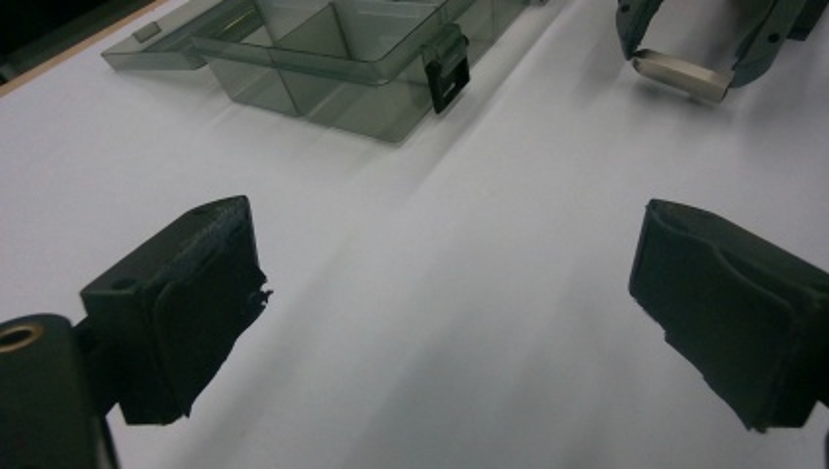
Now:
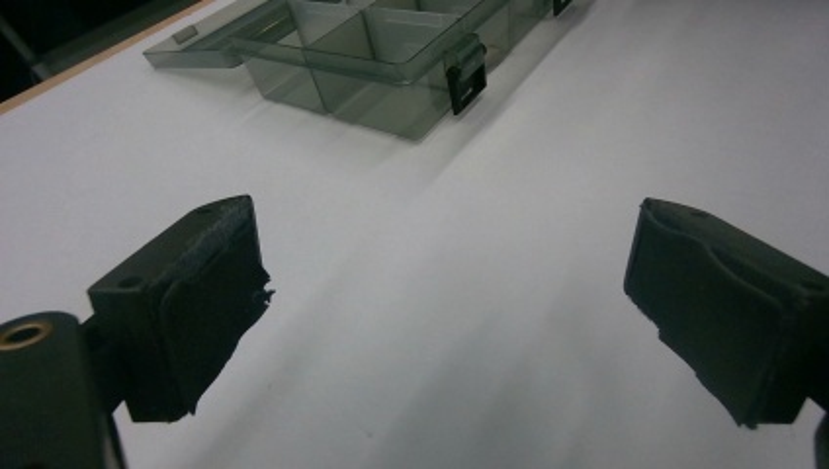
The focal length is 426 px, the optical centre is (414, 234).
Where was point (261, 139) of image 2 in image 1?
[229, 146]
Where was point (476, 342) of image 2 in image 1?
[468, 374]
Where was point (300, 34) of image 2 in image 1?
[267, 29]
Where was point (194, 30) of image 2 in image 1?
[157, 27]
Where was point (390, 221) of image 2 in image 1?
[370, 236]
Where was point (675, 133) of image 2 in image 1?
[674, 128]
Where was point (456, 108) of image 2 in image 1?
[438, 106]
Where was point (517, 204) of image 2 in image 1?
[507, 212]
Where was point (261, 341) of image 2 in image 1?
[230, 378]
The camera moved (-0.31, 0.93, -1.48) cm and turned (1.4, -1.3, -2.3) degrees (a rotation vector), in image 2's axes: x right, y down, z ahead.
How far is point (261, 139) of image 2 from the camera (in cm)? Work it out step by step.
Same point in image 1: (229, 146)
Lens distortion: small
Without the rotation = (229, 146) rotated by (-1.4, 1.3, 2.3) degrees = (245, 151)
Parallax in x = 245 − 261 = -16 px
Pixels from centre = 245 − 414 = -169 px
Depth = (focal length × move right − pixels from centre × move ahead) ÷ parallax = (426 × (-0.31) − (-169) × (-1.48)) ÷ (-16) = (-132.06 − 250.12) ÷ (-16) = -382.18 ÷ (-16) = 23.9 cm
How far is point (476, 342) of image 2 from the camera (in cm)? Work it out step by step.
Same point in image 1: (468, 374)
Lens distortion: small
Without the rotation = (468, 374) rotated by (-1.4, 1.3, 2.3) degrees = (472, 388)
Parallax in y = 388 − 342 = 46 px
Pixels from centre = 388 − 234 = 154 px
Depth = (focal length × move down − pixels from centre × move ahead) ÷ parallax = (426 × 0.93 − 154 × (-1.48)) ÷ 46 = (396.18 − (-227.92)) ÷ 46 = 624.1 ÷ 46 = 13.6 cm
